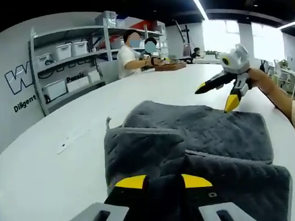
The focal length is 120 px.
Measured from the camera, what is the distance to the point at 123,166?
5.92 inches

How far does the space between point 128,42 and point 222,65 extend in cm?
153.0

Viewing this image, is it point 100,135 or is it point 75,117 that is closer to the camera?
point 100,135

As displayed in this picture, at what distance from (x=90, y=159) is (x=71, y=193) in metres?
0.086

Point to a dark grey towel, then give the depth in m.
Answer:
[219,132], 0.215 m

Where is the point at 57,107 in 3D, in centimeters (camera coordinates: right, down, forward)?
(-176.6, -9.1, 195.9)

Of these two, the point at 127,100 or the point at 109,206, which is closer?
the point at 109,206

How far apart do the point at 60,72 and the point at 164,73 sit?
7.190ft

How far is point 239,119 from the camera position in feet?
0.761

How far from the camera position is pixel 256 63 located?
3564mm

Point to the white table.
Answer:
(48, 174)

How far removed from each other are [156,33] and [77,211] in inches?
181.04

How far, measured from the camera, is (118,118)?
37.0 cm

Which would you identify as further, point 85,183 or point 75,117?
point 75,117

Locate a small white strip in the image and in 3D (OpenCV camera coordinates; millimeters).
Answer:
[68,142], at (-229, 83, 296)

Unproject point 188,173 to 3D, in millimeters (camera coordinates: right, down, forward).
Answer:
(49, 77, 133)

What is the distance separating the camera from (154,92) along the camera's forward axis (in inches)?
21.81

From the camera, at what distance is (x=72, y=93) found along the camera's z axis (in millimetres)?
1829

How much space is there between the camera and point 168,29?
207.55 inches

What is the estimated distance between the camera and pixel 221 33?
4.049 metres
